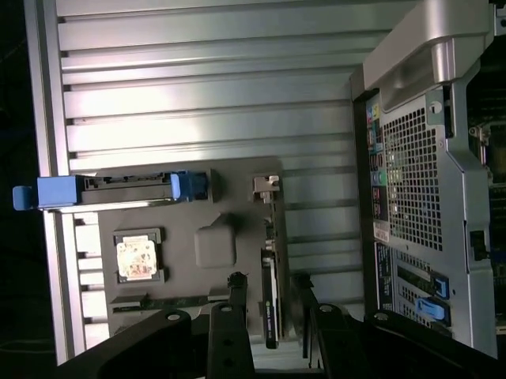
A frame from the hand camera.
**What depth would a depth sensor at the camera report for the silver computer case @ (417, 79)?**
9.7 in.

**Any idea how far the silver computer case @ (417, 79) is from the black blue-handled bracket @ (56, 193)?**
Roughly 11.2 in in a straight line.

